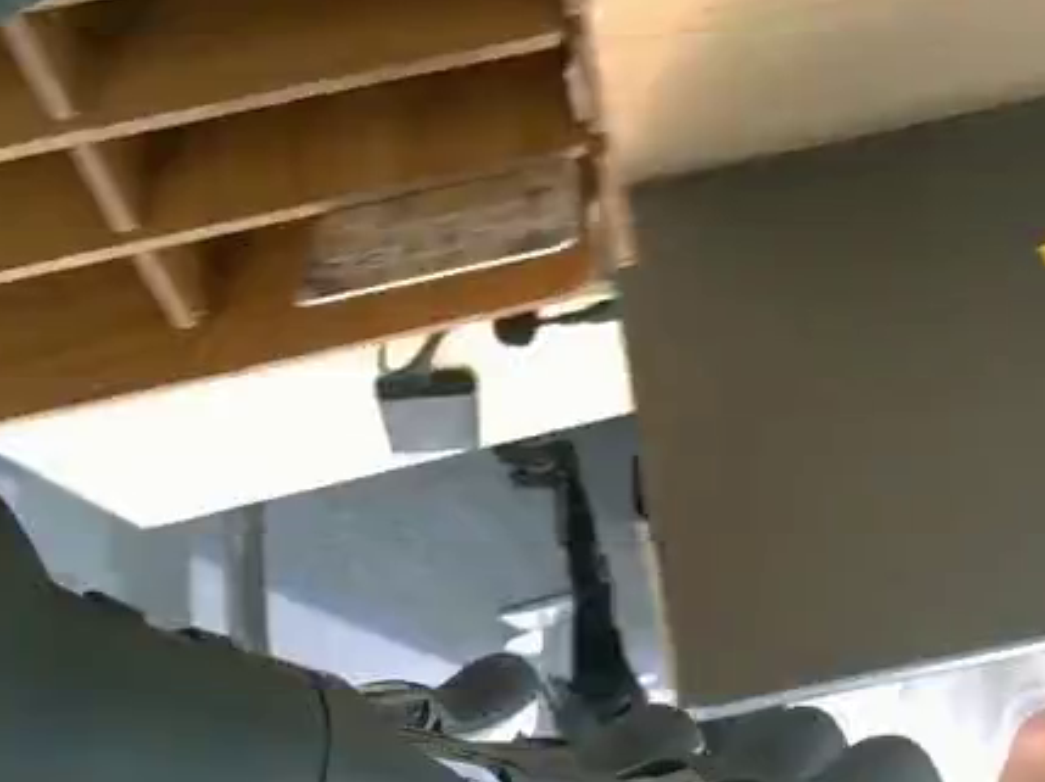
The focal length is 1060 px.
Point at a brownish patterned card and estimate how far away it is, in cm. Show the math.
Location: (444, 230)
Edges: (306, 264), (582, 195)
Span in the image = sqrt((582 - 306)^2 + (264 - 195)^2) = 284 px
True span: about 5.7 cm
Depth = focal length * true span / span in the image = 1060 * 5.7 / 284 = 21.3 cm
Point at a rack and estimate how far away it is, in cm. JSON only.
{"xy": [259, 93], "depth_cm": 20.9}
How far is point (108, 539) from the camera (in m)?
1.435
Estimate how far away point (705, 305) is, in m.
0.359
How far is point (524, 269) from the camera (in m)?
0.246
